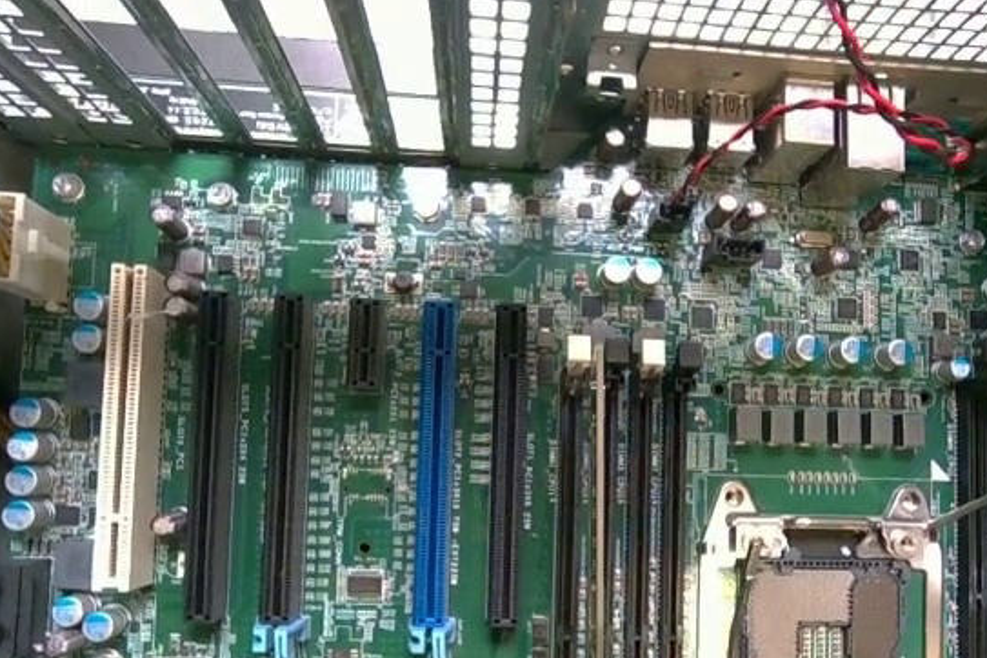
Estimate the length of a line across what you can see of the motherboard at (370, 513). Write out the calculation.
True size ≈ 26.1 cm
Opposite edges: (8, 507), (924, 524)
Size in pixels = √((924 − 8)² + (524 − 507)²) = 916 px
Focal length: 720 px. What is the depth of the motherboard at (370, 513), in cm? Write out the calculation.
Depth = focal length × true size ÷ size in pixels = 720 × 26.1 ÷ 916 = 20.5 cm
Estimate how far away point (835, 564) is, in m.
0.217
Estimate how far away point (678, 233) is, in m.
0.219
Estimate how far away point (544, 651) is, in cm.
20.9
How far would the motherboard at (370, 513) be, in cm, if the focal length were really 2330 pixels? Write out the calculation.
Depth = focal length × true size ÷ size in pixels = 2330 × 26.1 ÷ 916 = 66.4 cm
